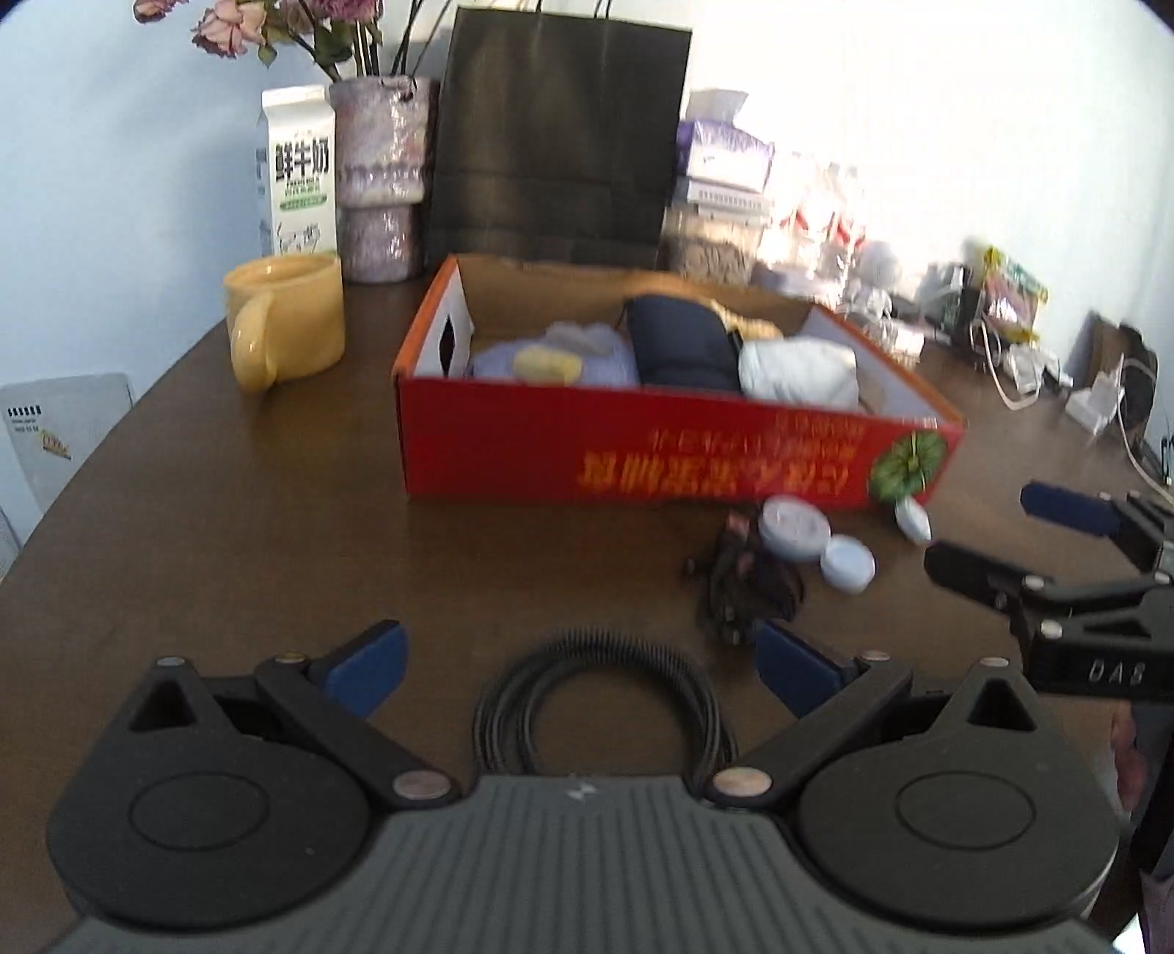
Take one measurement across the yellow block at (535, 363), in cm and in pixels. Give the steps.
Physical span ≈ 3.9 cm
Edge pixels: (510, 361), (582, 367)
Span in the image = √((582 − 510)² + (367 − 361)²) = 72 px
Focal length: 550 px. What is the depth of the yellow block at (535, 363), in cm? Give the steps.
Depth = focal length × physical span ÷ span in the image = 550 × 3.9 ÷ 72 = 29.8 cm
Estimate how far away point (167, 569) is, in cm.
20.9
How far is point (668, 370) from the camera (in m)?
0.306
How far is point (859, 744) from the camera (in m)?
0.071
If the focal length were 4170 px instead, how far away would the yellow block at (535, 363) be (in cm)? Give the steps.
Depth = focal length × physical span ÷ span in the image = 4170 × 3.9 ÷ 72 = 225.9 cm
